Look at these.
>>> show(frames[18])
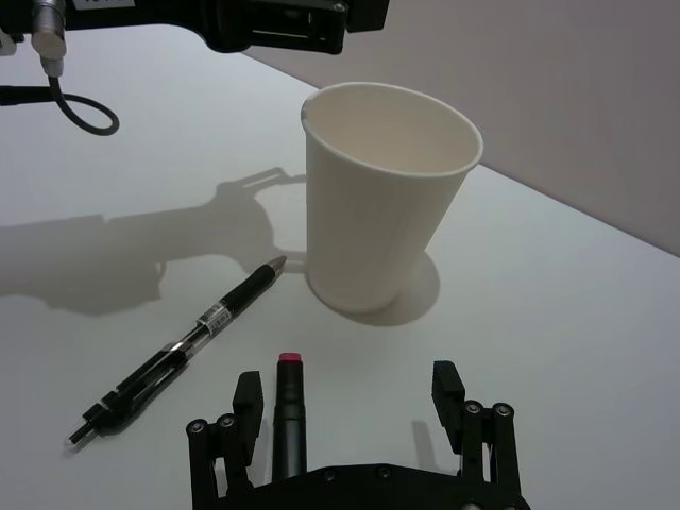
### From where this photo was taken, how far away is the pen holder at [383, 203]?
0.180 m

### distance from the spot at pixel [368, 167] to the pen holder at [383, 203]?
0.020 m

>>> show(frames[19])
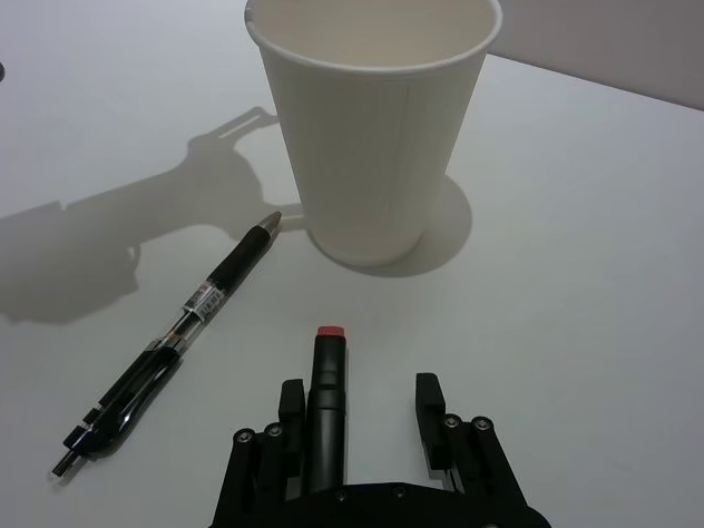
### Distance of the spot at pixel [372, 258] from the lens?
0.215 m

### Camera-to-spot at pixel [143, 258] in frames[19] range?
0.229 m

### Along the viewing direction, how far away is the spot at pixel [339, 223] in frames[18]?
0.201 m

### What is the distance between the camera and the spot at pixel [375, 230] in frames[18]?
0.195 m

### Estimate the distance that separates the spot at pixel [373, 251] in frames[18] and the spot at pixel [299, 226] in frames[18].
0.117 m

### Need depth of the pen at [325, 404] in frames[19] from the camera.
0.174 m

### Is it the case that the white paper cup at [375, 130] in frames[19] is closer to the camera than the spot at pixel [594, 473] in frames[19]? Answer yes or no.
Yes

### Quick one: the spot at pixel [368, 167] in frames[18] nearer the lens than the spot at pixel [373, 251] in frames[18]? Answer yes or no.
Yes

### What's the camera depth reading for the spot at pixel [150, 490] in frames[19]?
0.164 m

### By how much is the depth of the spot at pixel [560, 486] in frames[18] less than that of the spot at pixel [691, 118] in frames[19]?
0.088 m

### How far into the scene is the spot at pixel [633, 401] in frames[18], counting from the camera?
0.255 m

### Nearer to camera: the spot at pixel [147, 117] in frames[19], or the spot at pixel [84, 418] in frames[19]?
The spot at pixel [84, 418] in frames[19]

